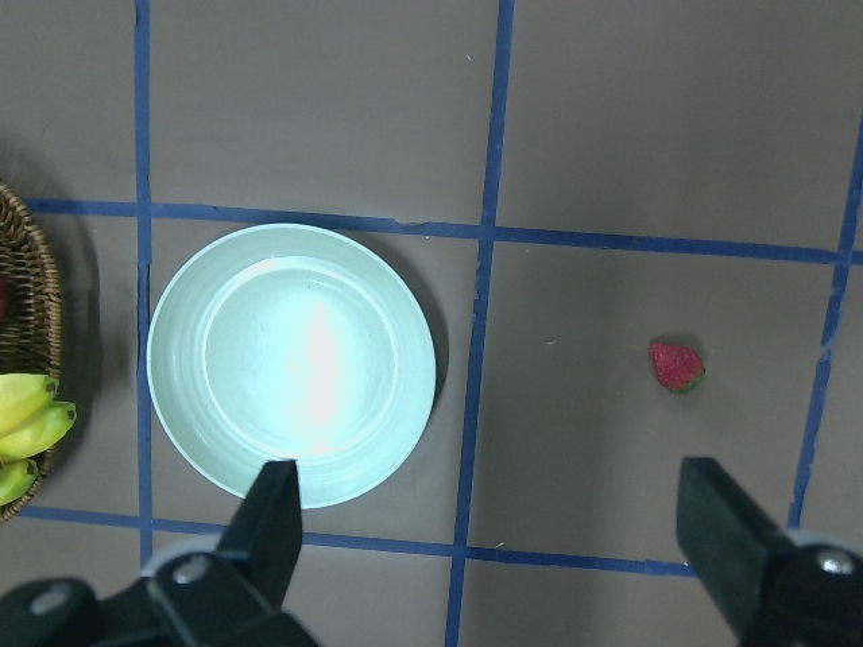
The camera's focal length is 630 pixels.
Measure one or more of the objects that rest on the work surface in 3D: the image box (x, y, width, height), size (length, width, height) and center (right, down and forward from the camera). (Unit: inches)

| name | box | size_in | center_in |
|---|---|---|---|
| red strawberry | [649, 341, 56, 53] | [1.2, 1.2, 1.1] | [6.4, 1.1, 16.5] |

